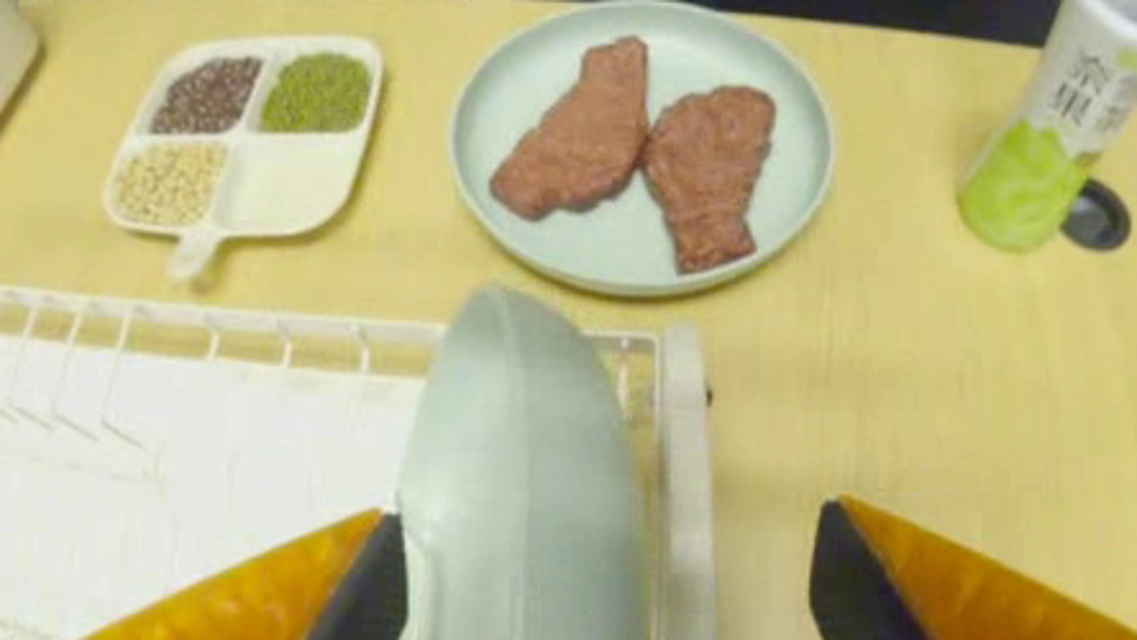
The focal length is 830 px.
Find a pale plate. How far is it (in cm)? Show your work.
Pixel: (597, 244)
Edge pixels: (451, 149), (833, 149)
Apparent span = 833 - 451 = 382 px
True span ≈ 21.4 cm
Distance = focal length * true span / apparent span = 830 * 21.4 / 382 = 46.5 cm
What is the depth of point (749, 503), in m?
0.334
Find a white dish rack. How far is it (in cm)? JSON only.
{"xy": [85, 444], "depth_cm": 32.7}
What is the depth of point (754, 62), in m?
0.502
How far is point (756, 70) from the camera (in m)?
0.501
